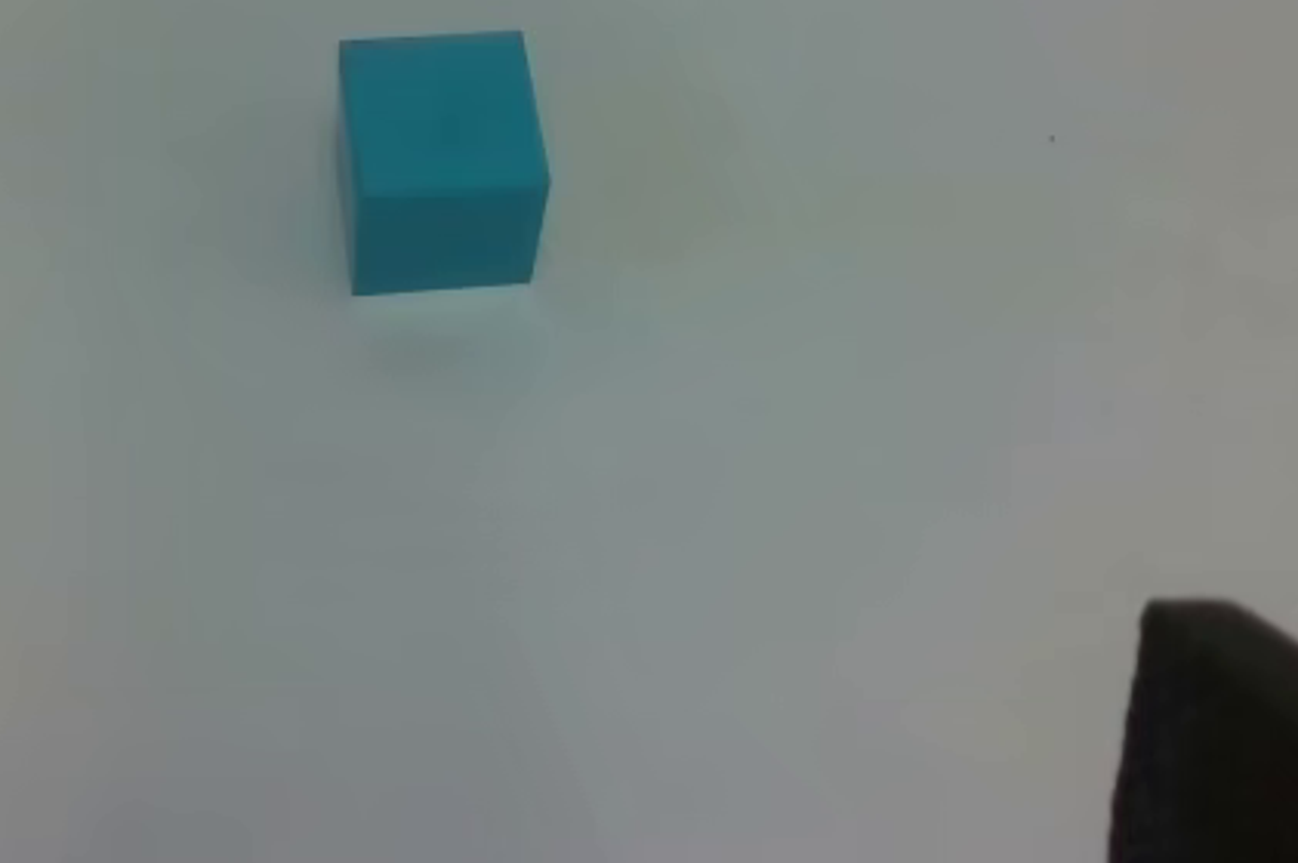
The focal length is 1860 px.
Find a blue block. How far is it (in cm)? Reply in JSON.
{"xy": [445, 180], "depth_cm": 37.0}
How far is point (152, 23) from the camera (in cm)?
43.6
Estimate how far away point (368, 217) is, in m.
0.374
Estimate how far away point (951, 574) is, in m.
0.374
